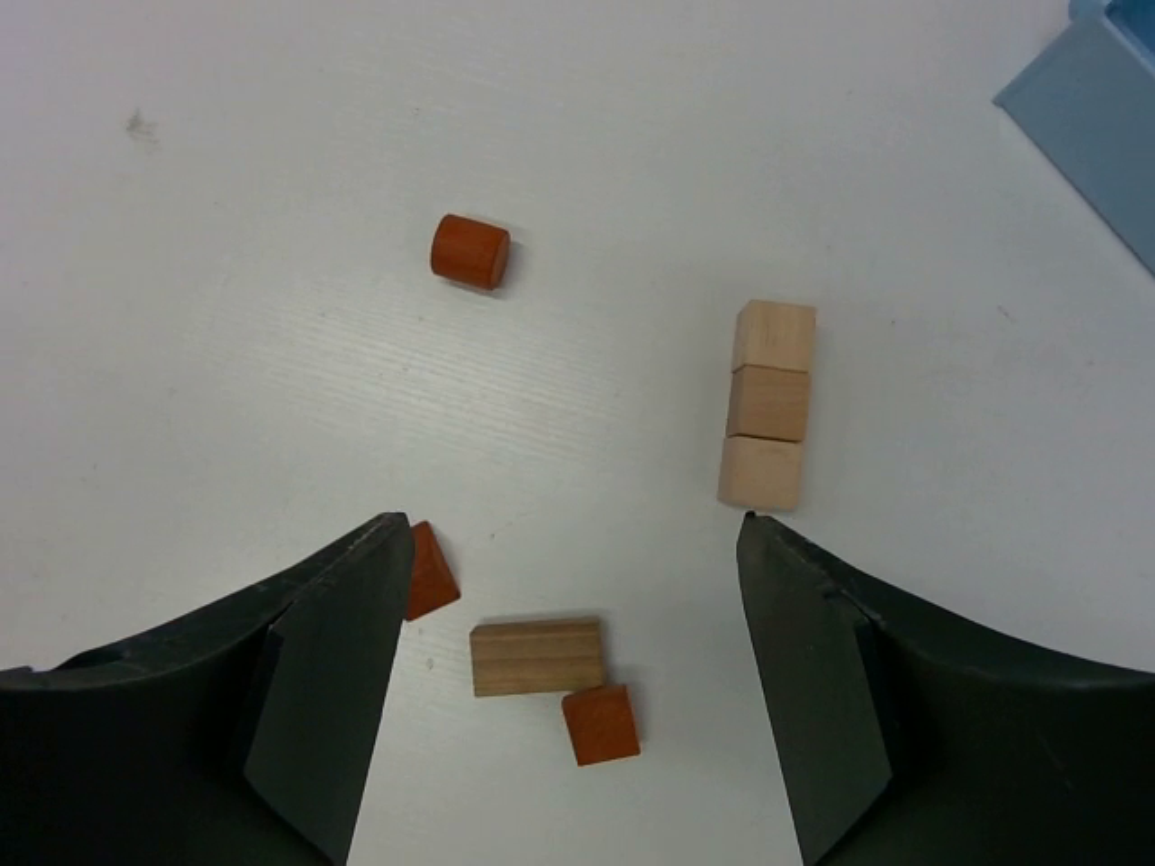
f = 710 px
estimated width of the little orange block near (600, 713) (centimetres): 3
